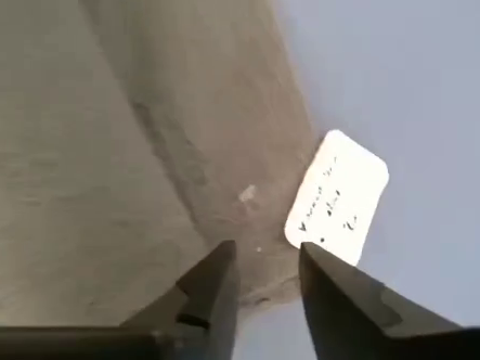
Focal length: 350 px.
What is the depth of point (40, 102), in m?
0.138
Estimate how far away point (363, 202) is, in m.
0.153
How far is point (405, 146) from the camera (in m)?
0.156
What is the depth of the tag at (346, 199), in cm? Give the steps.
Real span ≈ 3.5 cm
Opposite edges: (301, 183), (375, 210)
Span in the image = √((375 - 301)² + (210 - 183)²) = 79 px
Distance = focal length × real span / span in the image = 350 × 3.5 / 79 = 15.5 cm
